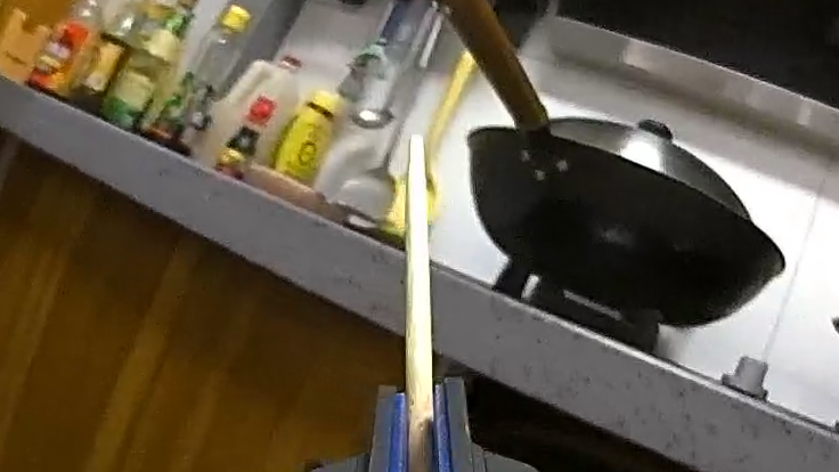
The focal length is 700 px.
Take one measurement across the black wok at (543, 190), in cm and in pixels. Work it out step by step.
True size ≈ 15.9 cm
Opposite edges: (498, 245), (602, 120)
Size in pixels = sqrt((602 - 498)^2 + (245 - 120)^2) = 163 px
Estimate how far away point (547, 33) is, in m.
1.031
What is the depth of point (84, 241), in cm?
53.2
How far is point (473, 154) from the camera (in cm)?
70.7
